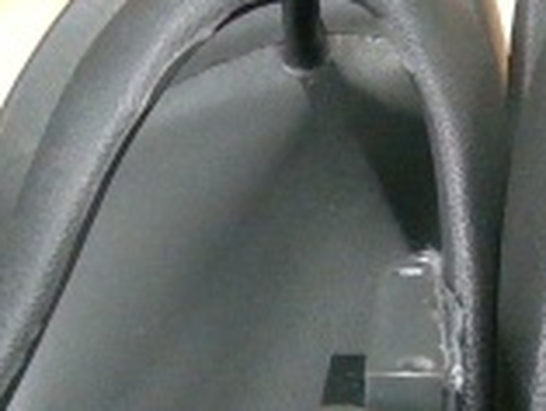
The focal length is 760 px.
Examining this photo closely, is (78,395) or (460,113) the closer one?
(460,113)

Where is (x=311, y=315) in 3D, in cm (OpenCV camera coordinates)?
(0.9, 2.4, 16.8)

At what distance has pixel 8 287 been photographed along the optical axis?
0.442 feet

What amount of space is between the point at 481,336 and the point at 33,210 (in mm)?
78

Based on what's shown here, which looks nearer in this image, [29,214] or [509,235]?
[509,235]

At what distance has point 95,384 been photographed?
18.5cm

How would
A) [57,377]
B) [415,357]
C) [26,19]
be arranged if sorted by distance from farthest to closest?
[26,19], [57,377], [415,357]

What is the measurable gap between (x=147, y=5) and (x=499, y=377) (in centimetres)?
8.6

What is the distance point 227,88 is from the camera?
0.707 ft

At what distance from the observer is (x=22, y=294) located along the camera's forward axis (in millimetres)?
133

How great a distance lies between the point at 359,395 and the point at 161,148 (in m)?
0.14

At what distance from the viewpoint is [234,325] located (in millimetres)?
176

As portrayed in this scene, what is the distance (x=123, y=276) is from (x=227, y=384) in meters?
0.04

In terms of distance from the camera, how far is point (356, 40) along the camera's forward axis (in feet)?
0.67

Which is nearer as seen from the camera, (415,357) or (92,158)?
(415,357)

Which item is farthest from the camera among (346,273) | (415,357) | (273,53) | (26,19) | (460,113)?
(26,19)

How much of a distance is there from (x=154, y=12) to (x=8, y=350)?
2.37 inches

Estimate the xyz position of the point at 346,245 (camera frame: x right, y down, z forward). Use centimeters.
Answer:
(1.7, 0.9, 17.4)

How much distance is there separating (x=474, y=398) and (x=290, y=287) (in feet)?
0.29

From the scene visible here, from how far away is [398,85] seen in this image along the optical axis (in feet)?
0.63

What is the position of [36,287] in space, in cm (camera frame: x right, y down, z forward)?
(-3.7, 1.4, 13.3)

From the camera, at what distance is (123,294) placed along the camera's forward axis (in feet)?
0.64

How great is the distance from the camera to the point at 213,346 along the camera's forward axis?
0.17 m
